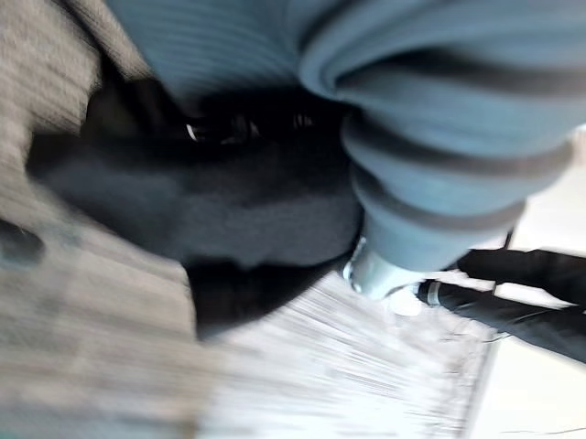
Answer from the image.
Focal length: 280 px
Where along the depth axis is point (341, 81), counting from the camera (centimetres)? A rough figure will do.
Roughly 7 centimetres.
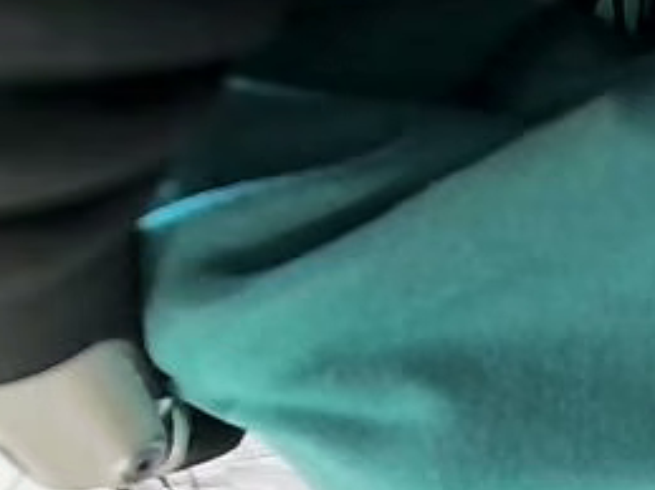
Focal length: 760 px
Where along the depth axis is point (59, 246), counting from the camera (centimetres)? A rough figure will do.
Roughly 11 centimetres.
